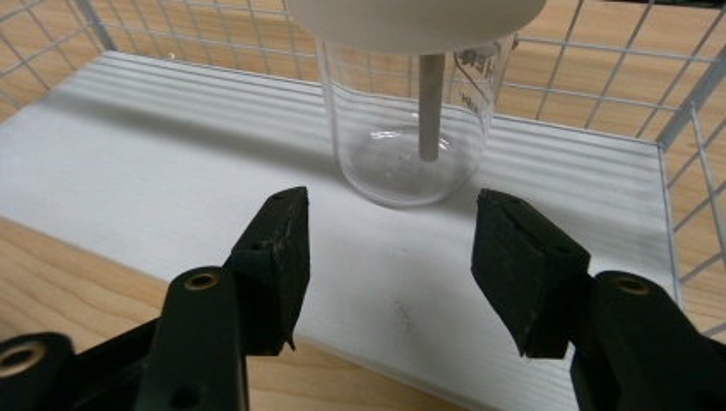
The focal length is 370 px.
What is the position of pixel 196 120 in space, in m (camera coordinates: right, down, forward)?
(-0.104, -0.053, 0.231)

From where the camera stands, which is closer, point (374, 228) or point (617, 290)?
point (617, 290)

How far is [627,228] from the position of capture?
0.160 meters

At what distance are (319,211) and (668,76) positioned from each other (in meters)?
0.254

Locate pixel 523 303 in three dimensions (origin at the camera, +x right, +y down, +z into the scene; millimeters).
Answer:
(35, 22, 81)

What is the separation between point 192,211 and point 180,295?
13.3cm

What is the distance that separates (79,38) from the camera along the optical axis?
0.352 metres

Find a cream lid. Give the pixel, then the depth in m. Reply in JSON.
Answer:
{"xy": [411, 21], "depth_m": 0.098}

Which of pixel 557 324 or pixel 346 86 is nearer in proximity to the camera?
pixel 557 324

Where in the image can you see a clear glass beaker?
(403, 146)

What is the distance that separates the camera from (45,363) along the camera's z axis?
5.3cm

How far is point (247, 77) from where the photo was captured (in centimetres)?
25.5

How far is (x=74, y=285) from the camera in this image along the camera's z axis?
184 millimetres

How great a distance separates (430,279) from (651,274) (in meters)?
0.087

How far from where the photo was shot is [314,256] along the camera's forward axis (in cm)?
16.4

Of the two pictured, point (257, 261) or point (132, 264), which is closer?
point (257, 261)

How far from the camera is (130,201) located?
0.637 feet

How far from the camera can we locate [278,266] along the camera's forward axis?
0.075 meters

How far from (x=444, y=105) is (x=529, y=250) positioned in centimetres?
6.4
